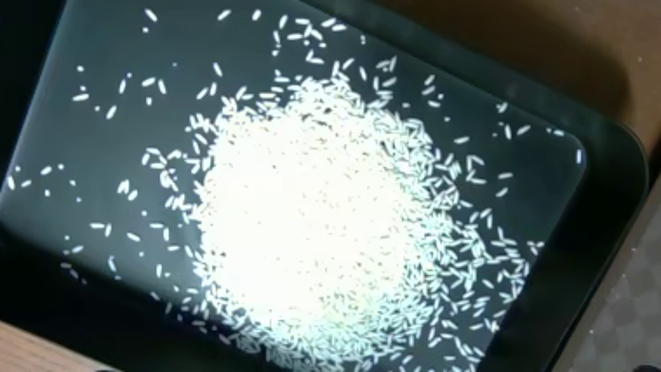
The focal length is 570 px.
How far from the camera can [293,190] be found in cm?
26.7

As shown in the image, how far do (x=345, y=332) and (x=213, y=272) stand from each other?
0.071 metres

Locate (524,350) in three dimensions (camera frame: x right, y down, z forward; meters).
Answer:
(0.093, 0.079, 0.264)

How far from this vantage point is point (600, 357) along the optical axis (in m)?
0.273

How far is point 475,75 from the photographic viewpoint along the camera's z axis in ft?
0.810

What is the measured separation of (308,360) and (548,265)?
0.418 feet

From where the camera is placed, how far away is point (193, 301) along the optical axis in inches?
11.11

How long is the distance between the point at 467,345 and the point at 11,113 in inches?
9.44

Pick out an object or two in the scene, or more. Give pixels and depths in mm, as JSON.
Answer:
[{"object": "loose white rice grains", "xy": [313, 233], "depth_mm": 270}]

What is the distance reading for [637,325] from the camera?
26.8cm

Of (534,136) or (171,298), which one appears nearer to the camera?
(534,136)

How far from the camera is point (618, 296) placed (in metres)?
0.266

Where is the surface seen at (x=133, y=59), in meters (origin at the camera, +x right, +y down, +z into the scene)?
(-0.089, -0.057, 0.262)

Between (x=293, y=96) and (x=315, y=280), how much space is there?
0.290ft

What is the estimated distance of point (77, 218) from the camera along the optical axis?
27.9cm

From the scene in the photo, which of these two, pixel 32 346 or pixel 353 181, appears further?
pixel 32 346

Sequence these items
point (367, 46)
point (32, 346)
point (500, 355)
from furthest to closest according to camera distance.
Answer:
1. point (32, 346)
2. point (500, 355)
3. point (367, 46)

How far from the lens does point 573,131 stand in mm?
252
